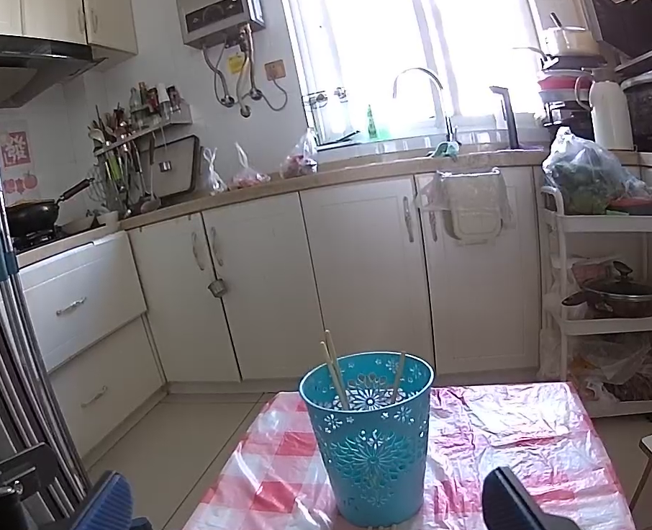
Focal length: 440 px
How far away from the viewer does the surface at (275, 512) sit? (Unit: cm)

44.9 cm.

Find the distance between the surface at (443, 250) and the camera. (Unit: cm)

133.7 cm.

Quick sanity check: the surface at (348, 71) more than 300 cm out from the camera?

No.

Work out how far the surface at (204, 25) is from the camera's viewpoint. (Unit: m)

1.720 m.

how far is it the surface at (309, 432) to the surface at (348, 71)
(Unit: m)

1.682 m.

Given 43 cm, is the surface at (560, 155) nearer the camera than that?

No.

